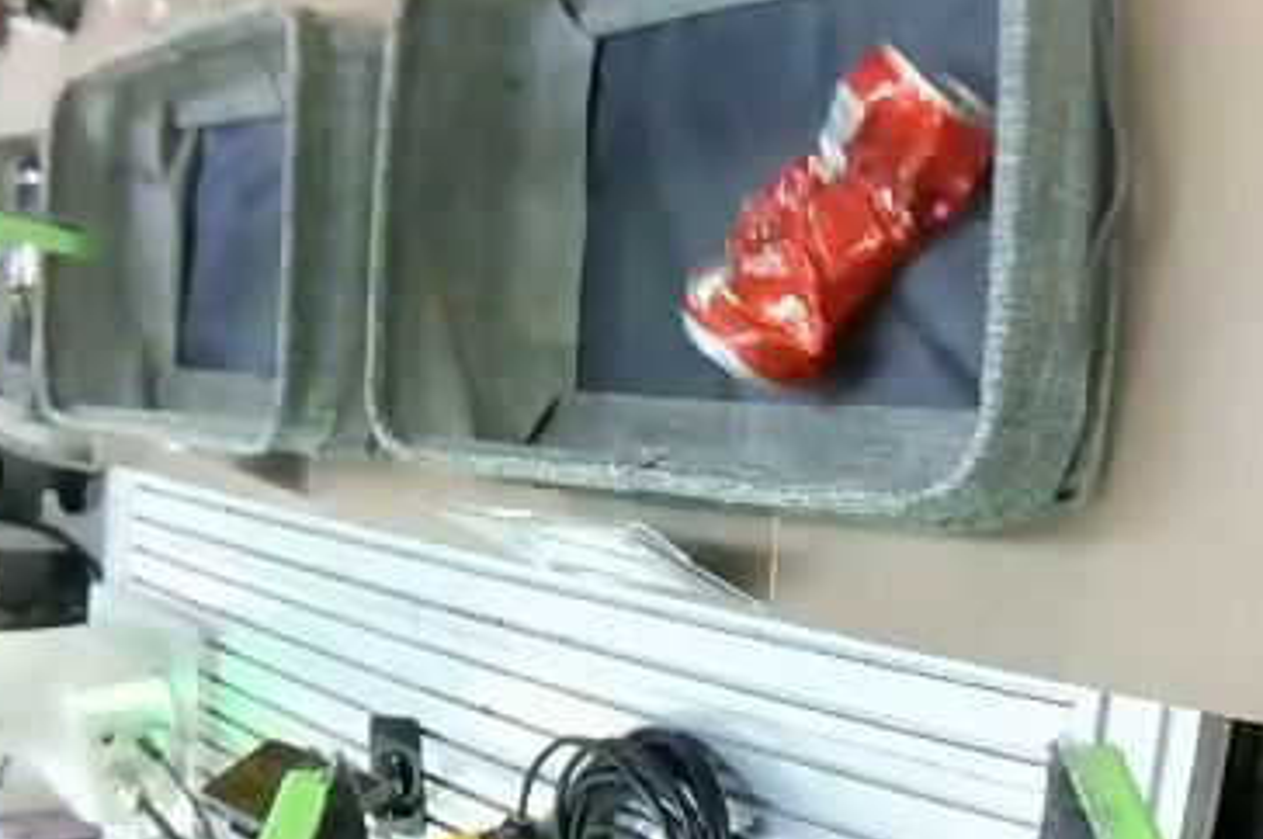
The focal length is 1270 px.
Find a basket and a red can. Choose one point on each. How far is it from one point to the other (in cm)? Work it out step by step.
Basket: at (1060, 123), depth ≈ 34.8 cm
Red can: at (841, 223), depth ≈ 41.6 cm
Difference in the image plane ≈ 5.9 cm
Depth difference = 41.6 - 34.8 = 6.8 cm
Total distance = √(difference in the image plane² + depth difference²) = √(5.9² + 6.8²) = 9.0 cm
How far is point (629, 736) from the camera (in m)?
0.70
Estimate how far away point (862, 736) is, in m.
0.61
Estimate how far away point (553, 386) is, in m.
0.55
